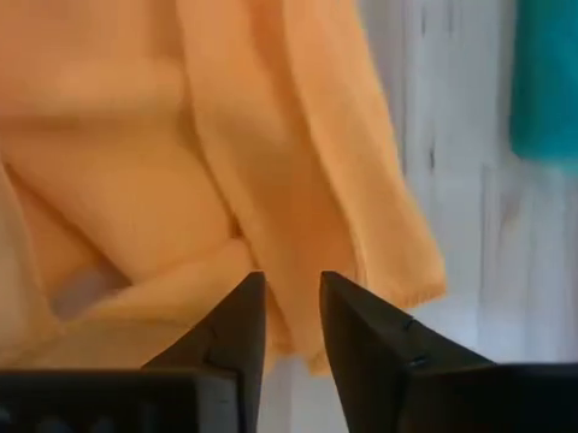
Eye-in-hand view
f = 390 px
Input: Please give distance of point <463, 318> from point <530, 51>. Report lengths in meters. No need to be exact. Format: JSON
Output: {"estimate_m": 0.18}
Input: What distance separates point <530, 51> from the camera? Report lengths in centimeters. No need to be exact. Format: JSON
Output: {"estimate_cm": 28}
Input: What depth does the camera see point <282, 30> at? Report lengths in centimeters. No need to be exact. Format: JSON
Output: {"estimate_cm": 14}
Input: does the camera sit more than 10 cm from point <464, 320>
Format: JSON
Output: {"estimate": true}
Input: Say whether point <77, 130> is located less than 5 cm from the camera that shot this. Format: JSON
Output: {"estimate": false}
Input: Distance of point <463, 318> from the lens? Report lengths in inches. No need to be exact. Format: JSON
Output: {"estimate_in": 10}
